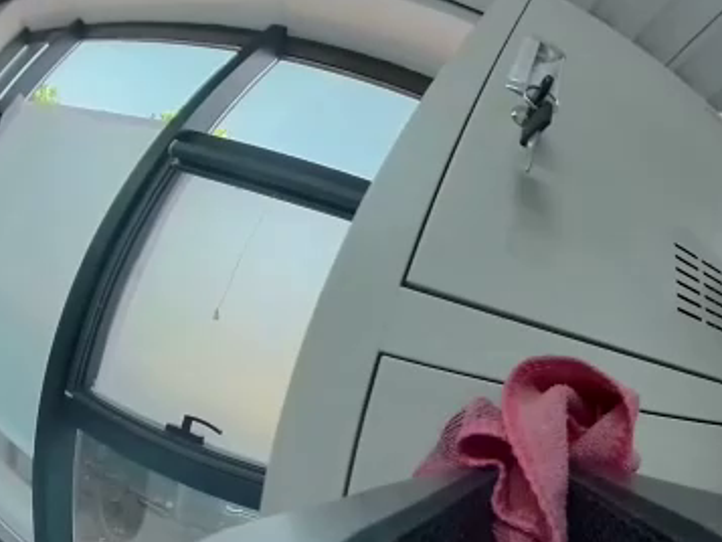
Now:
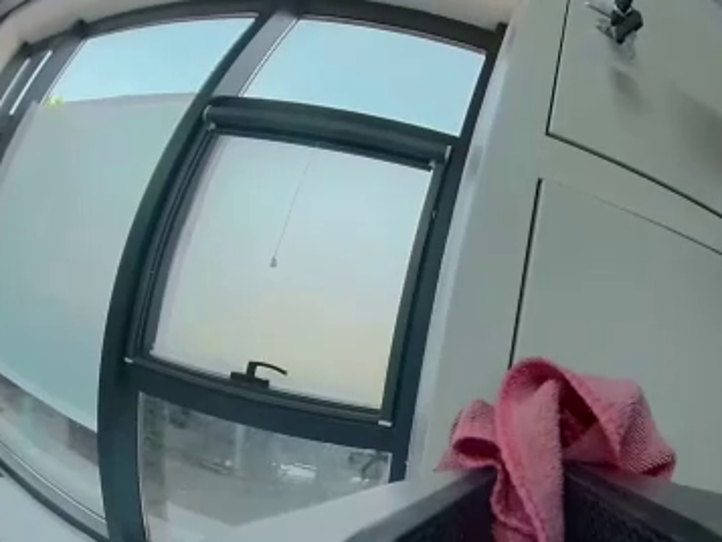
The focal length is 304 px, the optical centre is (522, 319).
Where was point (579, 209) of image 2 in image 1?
[431, 391]
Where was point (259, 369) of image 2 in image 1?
[195, 424]
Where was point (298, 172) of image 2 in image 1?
[251, 222]
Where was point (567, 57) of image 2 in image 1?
[457, 165]
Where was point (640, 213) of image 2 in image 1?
hidden
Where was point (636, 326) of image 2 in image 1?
hidden
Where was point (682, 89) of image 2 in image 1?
[614, 192]
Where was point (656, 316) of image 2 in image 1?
hidden
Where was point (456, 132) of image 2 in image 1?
hidden
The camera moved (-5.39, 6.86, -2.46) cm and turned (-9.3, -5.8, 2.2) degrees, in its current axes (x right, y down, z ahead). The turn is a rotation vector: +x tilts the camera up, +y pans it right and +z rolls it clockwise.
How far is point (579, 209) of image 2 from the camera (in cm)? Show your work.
Same point in image 1: (431, 391)
Lens distortion: small
Corrected for the turn = (431, 391) rotated by (9.3, 5.8, -2.2) degrees = (467, 342)
Disparity in y = 342 - 209 = 133 px
Pixels from centre = 342 - 319 = 23 px
Depth = (focal length × move down - pixels from centre × move ahead) / disparity = (304 × 6.86 - 23 × (-2.46)) / 133 = (2085.44 - (-56.58)) / 133 = 2142.02 / 133 = 16.1 cm
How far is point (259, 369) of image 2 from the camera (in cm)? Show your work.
Same point in image 1: (195, 424)
Lens distortion: too large to triangulate
Depth by eye ≈ 64.9 cm
